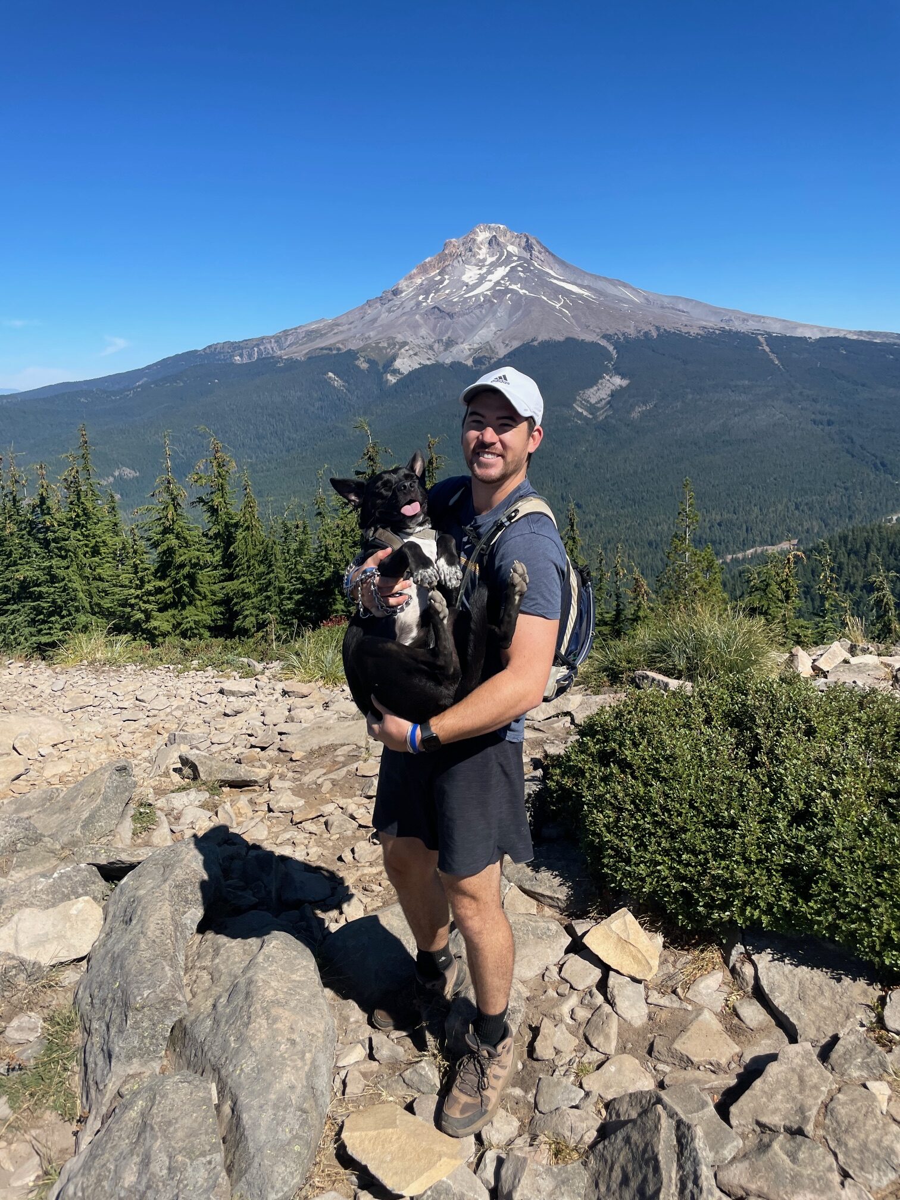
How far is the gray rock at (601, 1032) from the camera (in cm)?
309.8
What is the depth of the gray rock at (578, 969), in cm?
345.7
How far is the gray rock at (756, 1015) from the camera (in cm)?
307.2
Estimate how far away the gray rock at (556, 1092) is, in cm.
282.2
